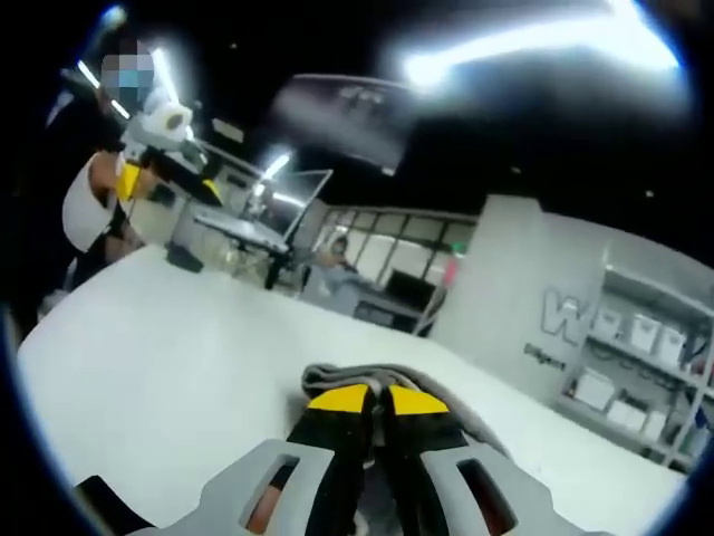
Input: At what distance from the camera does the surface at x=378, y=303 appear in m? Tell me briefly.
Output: I'd estimate 2.46m.
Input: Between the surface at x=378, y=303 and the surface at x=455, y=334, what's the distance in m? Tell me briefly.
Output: That's roughly 1.06m.
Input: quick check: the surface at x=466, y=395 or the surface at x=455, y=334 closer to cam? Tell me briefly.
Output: The surface at x=466, y=395 sits closer.
